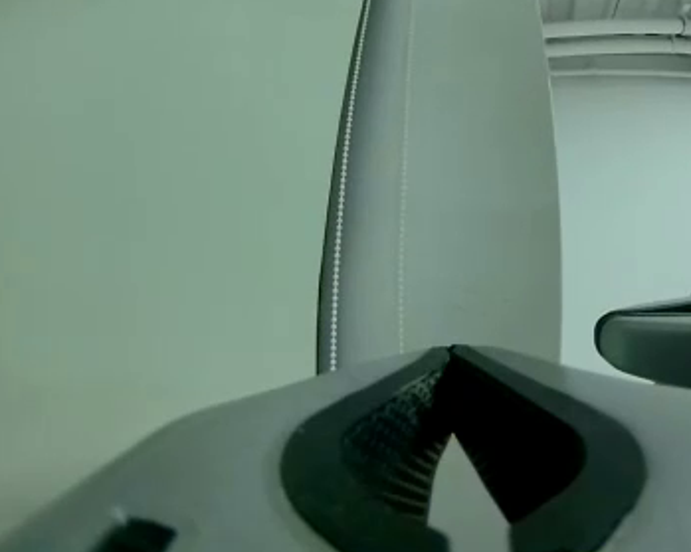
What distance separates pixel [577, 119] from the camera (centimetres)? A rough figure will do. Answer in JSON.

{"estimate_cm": 120}

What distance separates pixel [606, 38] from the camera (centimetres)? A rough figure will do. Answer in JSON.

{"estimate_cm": 81}

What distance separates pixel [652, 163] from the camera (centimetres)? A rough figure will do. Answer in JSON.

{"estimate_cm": 99}

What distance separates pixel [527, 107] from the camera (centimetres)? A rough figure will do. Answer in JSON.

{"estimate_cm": 20}

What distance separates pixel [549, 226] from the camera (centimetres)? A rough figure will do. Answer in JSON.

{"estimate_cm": 20}

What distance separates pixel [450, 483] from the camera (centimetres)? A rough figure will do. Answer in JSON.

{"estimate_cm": 25}

